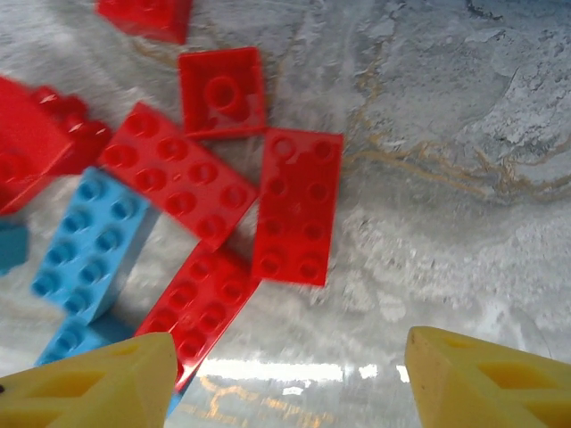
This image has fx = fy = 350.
dist pixel [359, 176] to the red brick at [299, 205]?
A: 1.4 cm
B: 3.6 cm
C: 2.2 cm
B
Based on this photo, what's the distance between pixel [275, 221] and pixel [138, 185]?
A: 5.9 cm
B: 2.9 cm
C: 8.4 cm
D: 4.1 cm
A
How far from the camera would you say pixel [138, 185] is?
A: 22.5 cm
B: 14.4 cm
B
Taking 8.3 cm as the threshold, is pixel [275, 221] beyond it from the camera?
A: No
B: Yes
B
